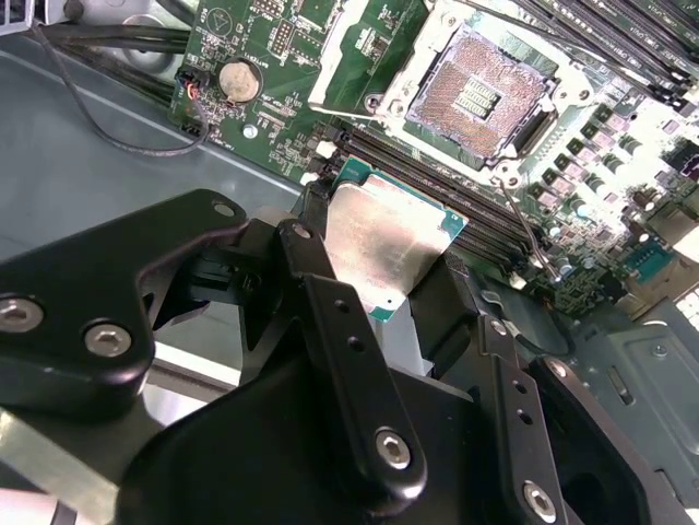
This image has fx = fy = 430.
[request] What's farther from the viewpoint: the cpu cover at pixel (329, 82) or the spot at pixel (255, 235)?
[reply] The cpu cover at pixel (329, 82) is the more distant one.
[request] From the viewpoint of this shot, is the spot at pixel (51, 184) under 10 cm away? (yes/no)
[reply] no
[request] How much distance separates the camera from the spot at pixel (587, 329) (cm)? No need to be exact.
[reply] Estimated at 28 cm.
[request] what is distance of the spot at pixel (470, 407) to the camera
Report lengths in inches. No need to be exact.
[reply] About 4 in.
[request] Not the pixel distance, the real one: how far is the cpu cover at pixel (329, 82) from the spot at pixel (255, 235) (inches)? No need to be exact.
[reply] They're about 6 in apart.
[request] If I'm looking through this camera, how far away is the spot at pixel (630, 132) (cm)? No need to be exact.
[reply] Somewhere near 23 cm.
